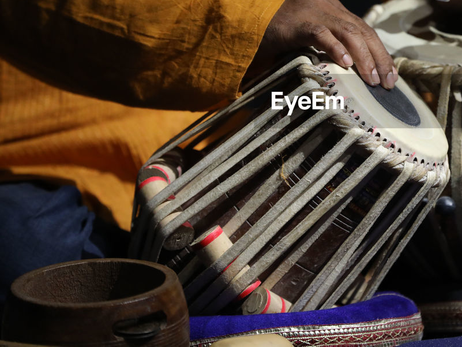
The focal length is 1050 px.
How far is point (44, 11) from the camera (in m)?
0.913
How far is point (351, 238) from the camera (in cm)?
87.7
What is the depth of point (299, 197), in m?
0.857
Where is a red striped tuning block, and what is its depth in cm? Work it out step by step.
Position in the image: (156, 185)
Edge pixels: (152, 163), (181, 249)
Apparent size = sqrt((181 - 152)^2 + (249 - 163)^2) = 91 px
Physical size ≈ 7.6 cm
Depth = focal length * physical size / apparent size = 1050 * 7.6 / 91 = 87.7 cm
